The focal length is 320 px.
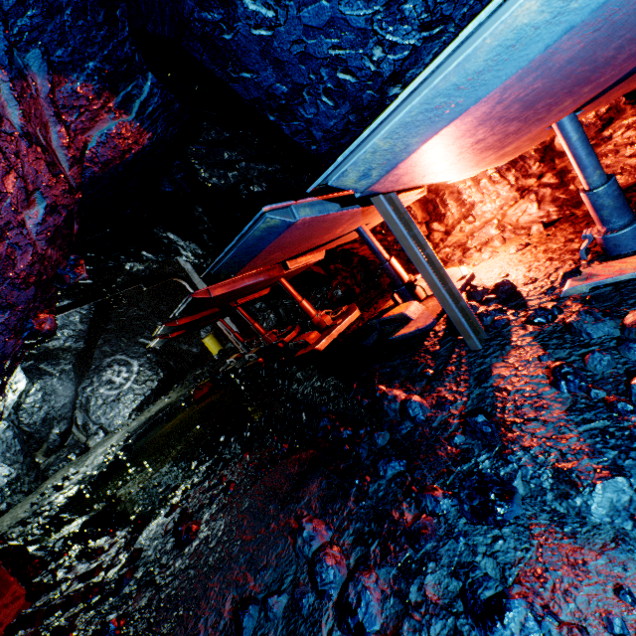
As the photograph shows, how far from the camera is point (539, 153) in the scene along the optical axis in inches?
189

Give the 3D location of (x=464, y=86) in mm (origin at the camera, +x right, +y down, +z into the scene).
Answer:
(686, -1082, 1489)

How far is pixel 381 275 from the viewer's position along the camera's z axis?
8156 millimetres

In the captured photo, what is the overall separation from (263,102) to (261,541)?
127 inches

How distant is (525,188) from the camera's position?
5137 mm

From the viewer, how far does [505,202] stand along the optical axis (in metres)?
5.39

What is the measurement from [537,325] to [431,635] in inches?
97.1

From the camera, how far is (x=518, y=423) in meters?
2.18

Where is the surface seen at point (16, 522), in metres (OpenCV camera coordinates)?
(-7.62, 5.16, 8.04)

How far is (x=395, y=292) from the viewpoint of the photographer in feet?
17.1

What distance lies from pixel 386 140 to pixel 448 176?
58.2 inches

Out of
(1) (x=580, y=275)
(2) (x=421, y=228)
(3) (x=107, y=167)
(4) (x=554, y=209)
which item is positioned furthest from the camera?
(2) (x=421, y=228)

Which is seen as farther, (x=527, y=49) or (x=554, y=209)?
(x=554, y=209)

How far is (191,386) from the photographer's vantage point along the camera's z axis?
13.2 meters

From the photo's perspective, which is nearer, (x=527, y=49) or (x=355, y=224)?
(x=527, y=49)

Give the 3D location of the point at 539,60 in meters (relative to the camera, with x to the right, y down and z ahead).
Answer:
(0.99, -1.15, 1.42)

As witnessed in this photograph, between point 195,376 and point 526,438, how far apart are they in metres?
14.3

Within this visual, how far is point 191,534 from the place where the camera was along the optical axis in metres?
3.38

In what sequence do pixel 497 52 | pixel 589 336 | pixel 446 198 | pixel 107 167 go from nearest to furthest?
1. pixel 497 52
2. pixel 107 167
3. pixel 589 336
4. pixel 446 198

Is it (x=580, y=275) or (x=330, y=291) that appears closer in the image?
(x=580, y=275)

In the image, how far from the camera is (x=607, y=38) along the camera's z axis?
4.90ft

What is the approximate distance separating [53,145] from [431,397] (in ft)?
10.6

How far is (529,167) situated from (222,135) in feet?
15.5
